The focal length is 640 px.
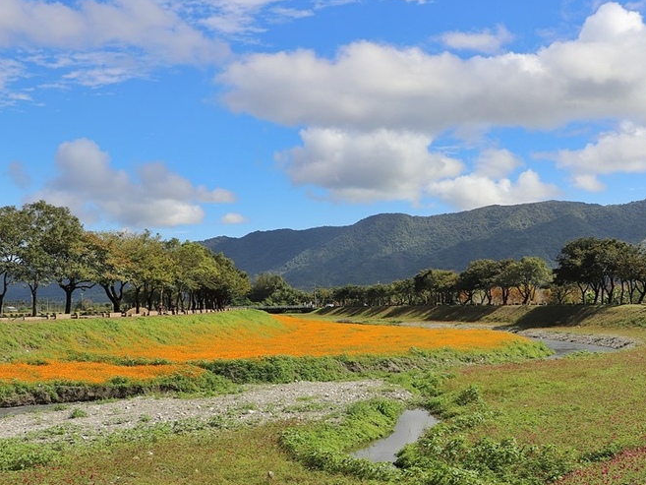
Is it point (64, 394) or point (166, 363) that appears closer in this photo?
point (64, 394)

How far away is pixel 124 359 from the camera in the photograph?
4749 centimetres

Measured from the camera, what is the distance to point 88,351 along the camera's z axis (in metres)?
52.1

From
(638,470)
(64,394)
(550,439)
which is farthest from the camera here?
(64,394)

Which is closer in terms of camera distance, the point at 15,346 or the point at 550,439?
the point at 550,439

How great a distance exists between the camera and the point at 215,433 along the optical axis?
25.2 metres

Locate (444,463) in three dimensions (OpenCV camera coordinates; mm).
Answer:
(3772, 6846, 19320)

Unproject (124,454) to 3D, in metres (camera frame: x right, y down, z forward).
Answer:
(-6.54, 7.06, 21.64)

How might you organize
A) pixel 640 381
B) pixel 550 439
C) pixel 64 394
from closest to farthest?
1. pixel 550 439
2. pixel 640 381
3. pixel 64 394

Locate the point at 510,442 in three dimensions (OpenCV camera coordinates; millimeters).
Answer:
(6205, 6607, 20498)

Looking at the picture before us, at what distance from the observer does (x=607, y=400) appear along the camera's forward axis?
26.2m

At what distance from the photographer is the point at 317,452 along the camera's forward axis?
20.7 meters

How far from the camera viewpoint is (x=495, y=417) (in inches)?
1010

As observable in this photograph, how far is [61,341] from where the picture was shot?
5483cm

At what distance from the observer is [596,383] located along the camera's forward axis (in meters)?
32.0

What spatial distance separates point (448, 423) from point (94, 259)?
64.5m

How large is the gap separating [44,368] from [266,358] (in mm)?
14092

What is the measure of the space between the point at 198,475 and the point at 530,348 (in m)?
48.3

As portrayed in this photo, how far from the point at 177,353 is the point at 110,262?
109ft

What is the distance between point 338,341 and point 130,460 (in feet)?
141

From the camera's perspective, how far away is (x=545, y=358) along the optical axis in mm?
53084

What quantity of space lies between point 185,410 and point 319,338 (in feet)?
131

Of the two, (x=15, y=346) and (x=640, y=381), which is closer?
(x=640, y=381)
